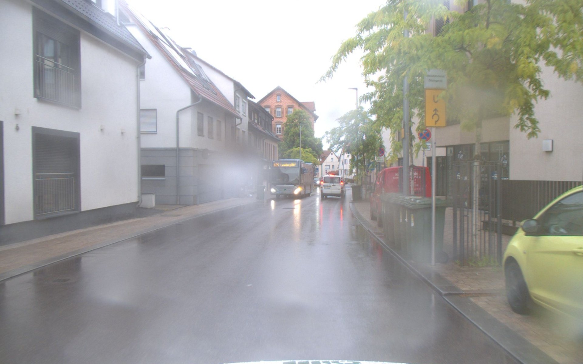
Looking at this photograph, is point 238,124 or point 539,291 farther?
point 238,124

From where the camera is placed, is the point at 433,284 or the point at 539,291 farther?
the point at 433,284

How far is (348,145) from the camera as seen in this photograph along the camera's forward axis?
3513 centimetres

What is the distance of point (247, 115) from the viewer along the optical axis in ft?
148

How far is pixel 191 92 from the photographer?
26.3m

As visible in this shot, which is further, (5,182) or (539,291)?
(5,182)

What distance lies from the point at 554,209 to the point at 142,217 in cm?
1717

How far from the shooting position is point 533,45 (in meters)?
8.62

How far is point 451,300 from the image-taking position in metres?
6.30

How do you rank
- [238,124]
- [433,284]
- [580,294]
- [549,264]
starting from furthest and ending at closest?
1. [238,124]
2. [433,284]
3. [549,264]
4. [580,294]

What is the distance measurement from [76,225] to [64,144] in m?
2.21

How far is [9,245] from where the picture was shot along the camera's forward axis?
36.5 ft

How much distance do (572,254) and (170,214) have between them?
60.7ft

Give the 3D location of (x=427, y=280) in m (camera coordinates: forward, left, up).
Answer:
(7.95, -2.13, -1.56)

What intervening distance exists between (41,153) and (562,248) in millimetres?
12156

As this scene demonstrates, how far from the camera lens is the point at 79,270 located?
46.4ft

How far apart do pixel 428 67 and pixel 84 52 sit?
1086cm

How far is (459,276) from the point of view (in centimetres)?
758

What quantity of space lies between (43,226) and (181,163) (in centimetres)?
1407

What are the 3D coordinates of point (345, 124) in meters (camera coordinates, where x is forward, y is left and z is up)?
(34.99, -3.51, 3.73)

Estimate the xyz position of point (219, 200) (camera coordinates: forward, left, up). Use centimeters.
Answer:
(3291, 512, -136)

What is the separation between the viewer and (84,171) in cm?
1448

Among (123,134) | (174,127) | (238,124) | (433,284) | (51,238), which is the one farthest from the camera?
(238,124)
